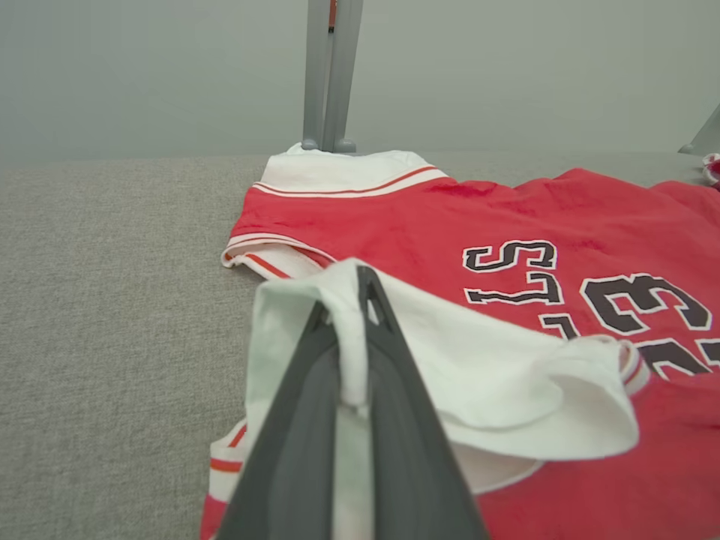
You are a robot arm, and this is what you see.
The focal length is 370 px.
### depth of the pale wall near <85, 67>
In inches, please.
17.9 inches

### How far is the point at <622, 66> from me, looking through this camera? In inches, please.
28.4 inches

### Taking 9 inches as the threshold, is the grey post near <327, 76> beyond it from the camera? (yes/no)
yes

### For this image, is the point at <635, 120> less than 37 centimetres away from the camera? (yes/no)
no

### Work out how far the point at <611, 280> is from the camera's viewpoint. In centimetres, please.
23.9 centimetres

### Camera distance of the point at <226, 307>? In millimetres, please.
190 millimetres

